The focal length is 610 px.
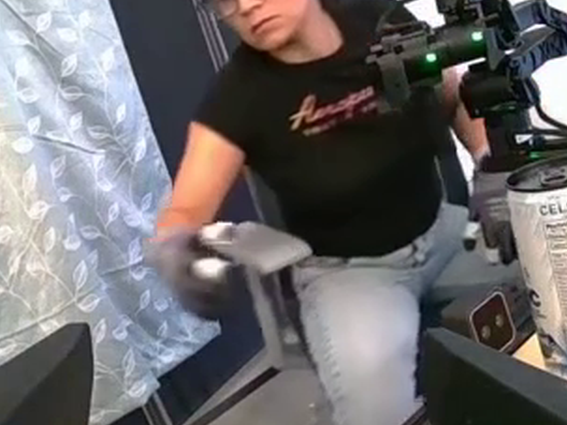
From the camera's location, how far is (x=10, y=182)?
4.500 feet

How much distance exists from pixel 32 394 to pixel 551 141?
937 millimetres

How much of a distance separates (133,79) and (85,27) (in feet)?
0.59

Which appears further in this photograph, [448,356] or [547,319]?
[547,319]

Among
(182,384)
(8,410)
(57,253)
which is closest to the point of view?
(8,410)

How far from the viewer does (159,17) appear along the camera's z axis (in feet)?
5.51

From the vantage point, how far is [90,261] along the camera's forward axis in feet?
4.88

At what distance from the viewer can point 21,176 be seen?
4.535 feet

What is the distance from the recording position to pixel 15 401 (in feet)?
0.23

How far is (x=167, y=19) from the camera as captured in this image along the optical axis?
169.8 centimetres

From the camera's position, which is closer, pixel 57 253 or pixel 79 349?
pixel 79 349

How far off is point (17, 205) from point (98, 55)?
1.459ft

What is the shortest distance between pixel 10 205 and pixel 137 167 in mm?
361

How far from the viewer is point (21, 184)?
1.38m

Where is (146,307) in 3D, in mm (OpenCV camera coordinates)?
(-367, 256, 1590)

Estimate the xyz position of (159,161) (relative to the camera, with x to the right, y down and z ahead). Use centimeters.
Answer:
(-34.4, -13.9, 166.5)

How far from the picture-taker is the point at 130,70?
1.61 metres

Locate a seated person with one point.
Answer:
(324, 115)
